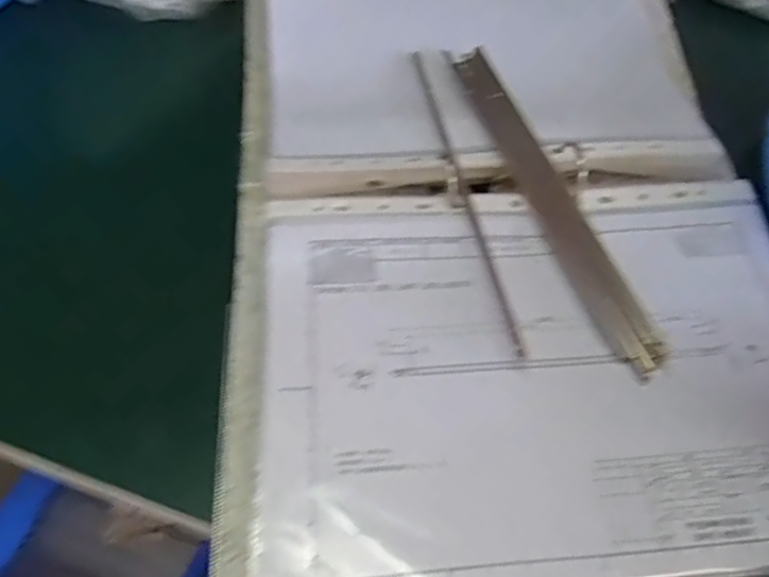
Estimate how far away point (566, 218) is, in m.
0.40
